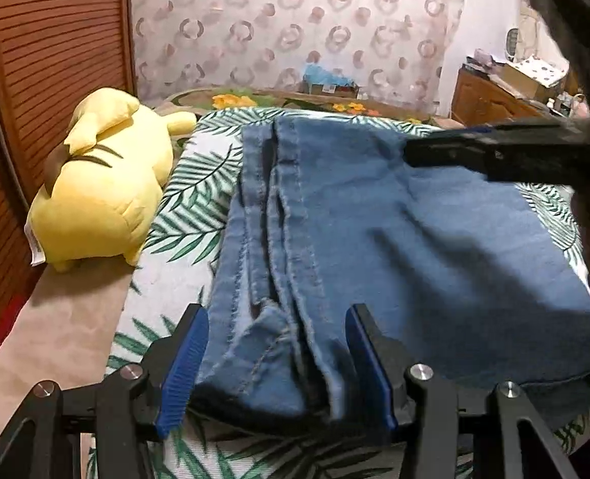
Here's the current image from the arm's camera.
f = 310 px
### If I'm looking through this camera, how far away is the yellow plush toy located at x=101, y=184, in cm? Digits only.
36.2

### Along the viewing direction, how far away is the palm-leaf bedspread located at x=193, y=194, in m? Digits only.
0.243

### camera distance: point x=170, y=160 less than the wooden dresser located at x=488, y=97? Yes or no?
Yes.

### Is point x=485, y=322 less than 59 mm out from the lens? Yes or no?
No.

